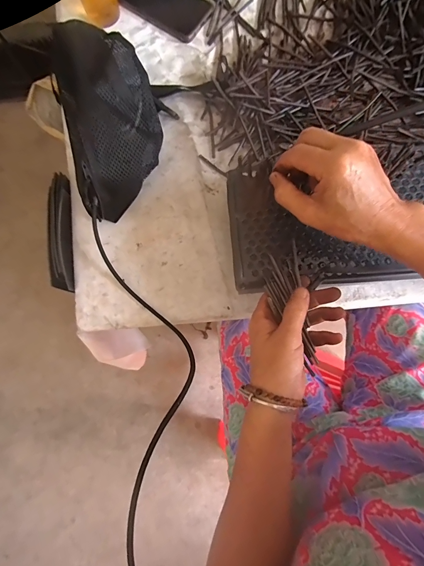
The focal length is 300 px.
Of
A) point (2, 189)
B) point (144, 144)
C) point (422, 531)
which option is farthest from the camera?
point (2, 189)

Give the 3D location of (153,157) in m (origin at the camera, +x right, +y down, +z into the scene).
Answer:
(-0.078, -0.168, 0.408)

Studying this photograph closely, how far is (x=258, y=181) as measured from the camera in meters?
0.353

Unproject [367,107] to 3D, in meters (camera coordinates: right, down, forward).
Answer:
(0.222, -0.250, 0.435)

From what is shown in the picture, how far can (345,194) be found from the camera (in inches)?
9.68

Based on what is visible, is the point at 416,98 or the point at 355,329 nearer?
the point at 416,98

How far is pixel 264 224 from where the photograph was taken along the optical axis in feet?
1.135

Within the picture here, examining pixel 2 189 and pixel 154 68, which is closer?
pixel 154 68

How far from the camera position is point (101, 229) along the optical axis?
1.415 ft

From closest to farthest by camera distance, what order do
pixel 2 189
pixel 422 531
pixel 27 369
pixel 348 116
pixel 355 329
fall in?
pixel 422 531, pixel 348 116, pixel 355 329, pixel 27 369, pixel 2 189

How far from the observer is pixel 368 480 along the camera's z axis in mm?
298

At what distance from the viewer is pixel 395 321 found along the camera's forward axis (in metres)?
0.479

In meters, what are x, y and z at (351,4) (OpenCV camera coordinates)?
(0.215, -0.428, 0.469)

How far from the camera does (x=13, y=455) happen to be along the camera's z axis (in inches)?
39.76

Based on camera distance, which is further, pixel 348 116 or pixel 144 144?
pixel 348 116

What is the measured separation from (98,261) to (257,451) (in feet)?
1.000

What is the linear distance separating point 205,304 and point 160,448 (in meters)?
0.756

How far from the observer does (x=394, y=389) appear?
16.68 inches

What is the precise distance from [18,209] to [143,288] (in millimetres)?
1041

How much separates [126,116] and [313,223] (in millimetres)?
275

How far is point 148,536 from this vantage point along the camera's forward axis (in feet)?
3.020

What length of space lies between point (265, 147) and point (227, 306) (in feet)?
0.768

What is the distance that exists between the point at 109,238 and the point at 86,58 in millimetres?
220
